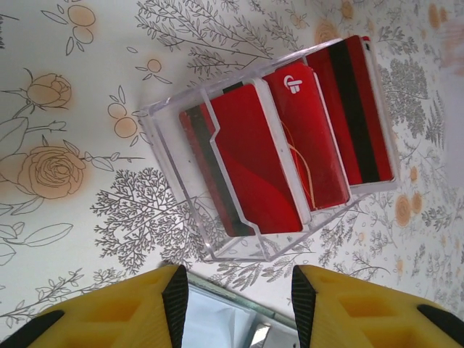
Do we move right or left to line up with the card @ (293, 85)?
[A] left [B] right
B
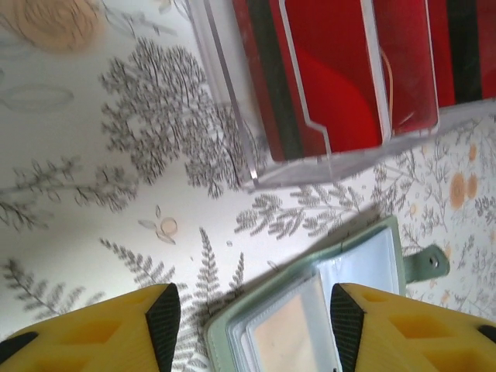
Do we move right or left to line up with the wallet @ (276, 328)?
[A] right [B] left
A
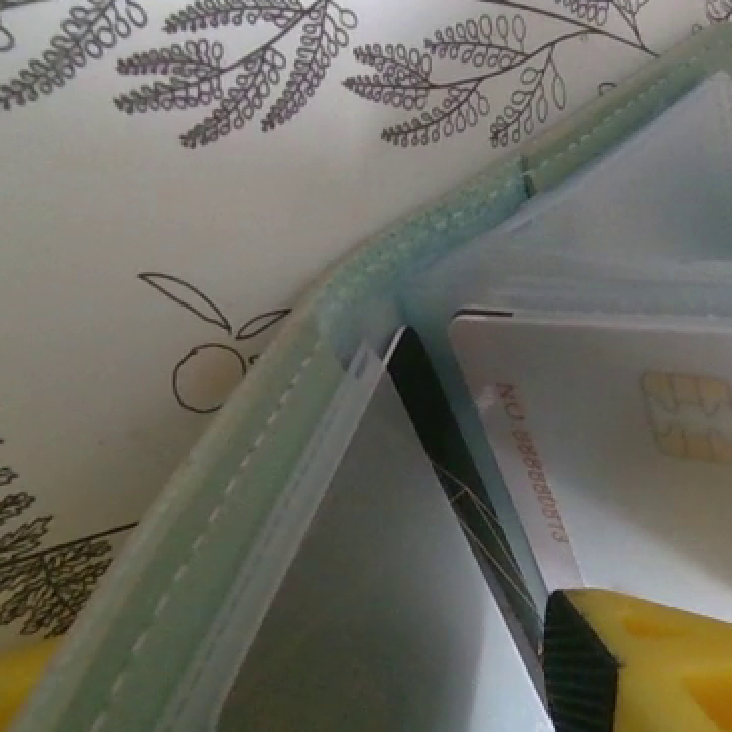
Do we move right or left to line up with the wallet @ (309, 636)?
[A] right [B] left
B
